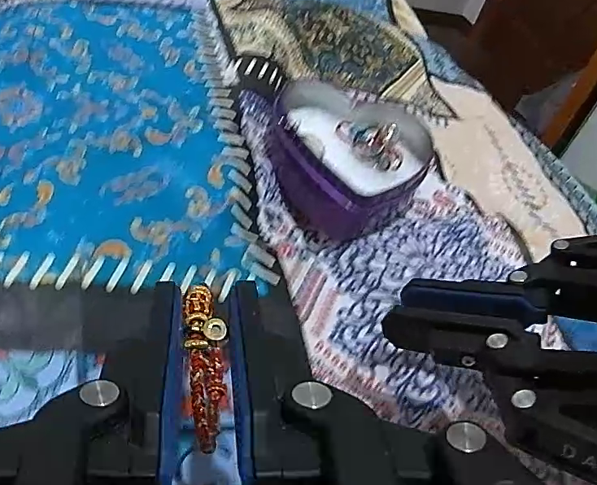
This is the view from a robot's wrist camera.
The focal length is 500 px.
(1) If I'm looking through this camera, how far away is pixel (557,334)? In cm, please. Don't use digits.
Solution: Twenty-six centimetres.
(2) Let me know how far beyond pixel (549,372) pixel (265,97) sits along the viewing direction. In cm, please. Don't use digits.
Solution: Seventeen centimetres.
(3) Please determine how far apart pixel (254,474) and pixel (265,97) are. In cm, please. Don't use digits.
Solution: Twenty-seven centimetres.
(4) How much distance separates the camera from pixel (58,194)? In cm, please. Don't use digits.
Solution: Twenty centimetres.
(5) depth of pixel (254,474)
In cm, please. Don't use digits.
Solution: Seven centimetres.
(6) ok so pixel (497,80) and pixel (56,316), which one is further away from the camera in this shot
Solution: Pixel (497,80).
